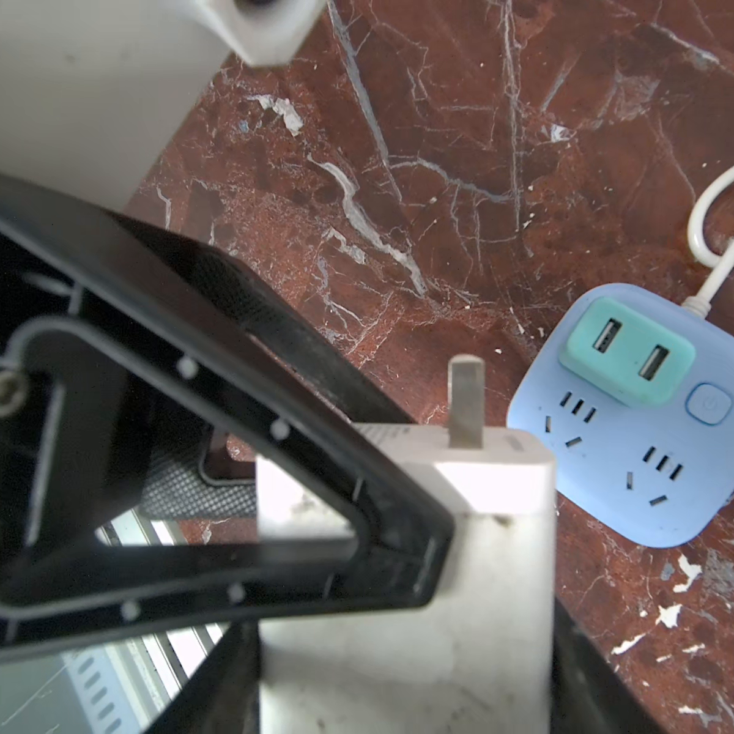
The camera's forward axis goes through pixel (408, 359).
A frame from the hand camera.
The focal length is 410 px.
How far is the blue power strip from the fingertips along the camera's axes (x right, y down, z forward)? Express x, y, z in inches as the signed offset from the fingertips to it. 4.6, -0.9, 3.8
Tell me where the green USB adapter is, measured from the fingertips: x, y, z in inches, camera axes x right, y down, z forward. 3.4, -2.1, 2.3
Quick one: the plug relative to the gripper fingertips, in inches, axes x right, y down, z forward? 0.7, -0.6, -1.0
